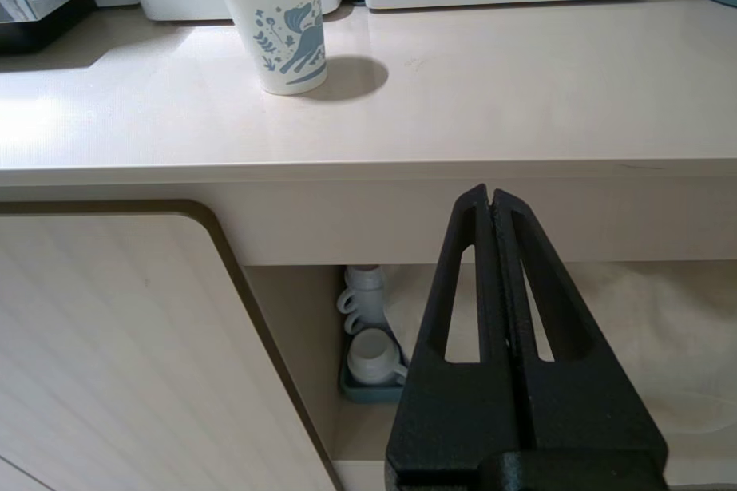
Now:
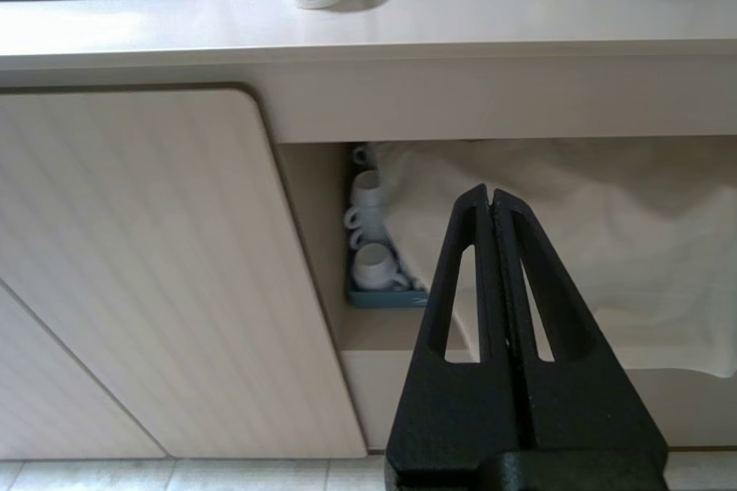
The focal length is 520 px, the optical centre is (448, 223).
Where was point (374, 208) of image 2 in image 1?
[372, 292]
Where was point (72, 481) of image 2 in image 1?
out of view
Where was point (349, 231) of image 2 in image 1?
[343, 315]
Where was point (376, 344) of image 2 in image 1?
[375, 452]
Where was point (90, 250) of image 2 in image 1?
[20, 373]
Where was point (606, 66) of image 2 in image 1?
[681, 185]
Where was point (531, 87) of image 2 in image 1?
[577, 208]
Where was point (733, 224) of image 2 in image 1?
out of view
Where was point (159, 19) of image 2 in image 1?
[85, 109]
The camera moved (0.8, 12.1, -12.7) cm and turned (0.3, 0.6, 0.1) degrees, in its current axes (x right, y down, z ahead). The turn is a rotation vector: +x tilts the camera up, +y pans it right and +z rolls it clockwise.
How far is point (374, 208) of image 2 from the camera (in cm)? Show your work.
In image 1: (372, 292)
Lens distortion: small
Without the rotation = (372, 292) rotated by (-0.3, -0.6, -0.1) degrees = (366, 295)
Shift in y = 295 - 208 = 87 px
Pixels from centre = 295 - 223 = 72 px
Depth = (focal length * move down - pixels from centre * move ahead) / shift = (520 * 12.1 - 72 * (-12.7)) / 87 = (6292 - (-914.4)) / 87 = 7206.4 / 87 = 82.8 cm
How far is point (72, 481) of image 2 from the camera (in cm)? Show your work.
In image 1: out of view, so can't triangulate
Depth: about 105.2 cm
